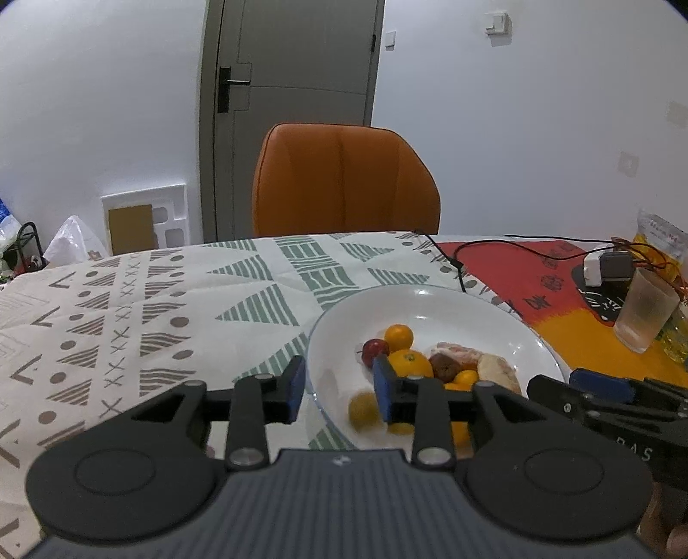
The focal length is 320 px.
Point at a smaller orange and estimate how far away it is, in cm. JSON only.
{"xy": [399, 336], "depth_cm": 25.6}
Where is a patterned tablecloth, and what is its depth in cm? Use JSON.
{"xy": [129, 323], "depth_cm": 26.1}
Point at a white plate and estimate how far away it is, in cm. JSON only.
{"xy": [430, 310], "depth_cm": 29.2}
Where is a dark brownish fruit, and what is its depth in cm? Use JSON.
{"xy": [445, 369], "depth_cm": 23.1}
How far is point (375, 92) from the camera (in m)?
1.466
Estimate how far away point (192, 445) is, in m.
0.059
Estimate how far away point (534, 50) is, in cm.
61.3
